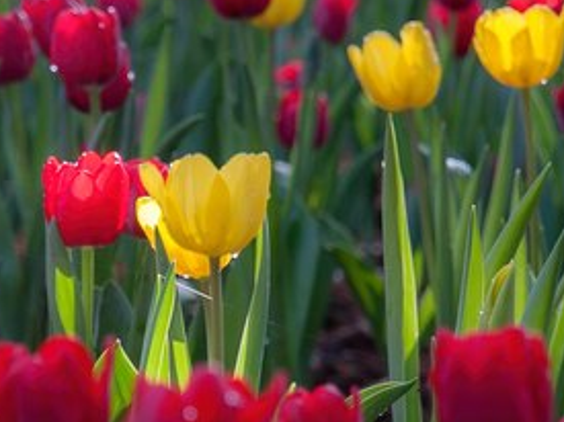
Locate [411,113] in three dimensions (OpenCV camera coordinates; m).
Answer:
(0.15, -0.11, 2.27)

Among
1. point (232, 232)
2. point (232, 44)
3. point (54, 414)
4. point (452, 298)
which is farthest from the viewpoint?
point (232, 44)

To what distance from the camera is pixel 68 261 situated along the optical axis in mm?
1897

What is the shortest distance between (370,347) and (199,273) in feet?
5.80

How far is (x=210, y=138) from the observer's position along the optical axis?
3.04m

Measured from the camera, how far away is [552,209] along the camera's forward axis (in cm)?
265

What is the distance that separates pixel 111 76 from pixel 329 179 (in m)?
0.74

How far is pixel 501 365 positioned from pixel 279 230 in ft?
4.26

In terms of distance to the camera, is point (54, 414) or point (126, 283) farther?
point (126, 283)

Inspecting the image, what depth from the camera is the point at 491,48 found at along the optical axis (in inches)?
85.0

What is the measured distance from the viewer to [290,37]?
4.42 meters

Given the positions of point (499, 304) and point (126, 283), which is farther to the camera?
point (126, 283)

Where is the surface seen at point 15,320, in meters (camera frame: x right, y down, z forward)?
(-0.34, 0.14, 2.46)

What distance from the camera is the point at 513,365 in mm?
1137

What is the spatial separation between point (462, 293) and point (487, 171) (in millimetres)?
1364

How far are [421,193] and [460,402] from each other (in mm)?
933

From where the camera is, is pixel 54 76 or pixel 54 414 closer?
pixel 54 414

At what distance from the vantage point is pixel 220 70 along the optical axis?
325 centimetres

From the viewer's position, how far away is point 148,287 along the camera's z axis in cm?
218

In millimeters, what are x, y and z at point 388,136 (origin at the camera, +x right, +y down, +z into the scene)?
(107, -75, 1929)

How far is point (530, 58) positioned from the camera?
7.08 feet

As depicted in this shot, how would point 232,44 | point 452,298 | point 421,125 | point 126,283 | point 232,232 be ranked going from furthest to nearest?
point 232,44, point 421,125, point 126,283, point 452,298, point 232,232

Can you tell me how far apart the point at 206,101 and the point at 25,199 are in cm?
57
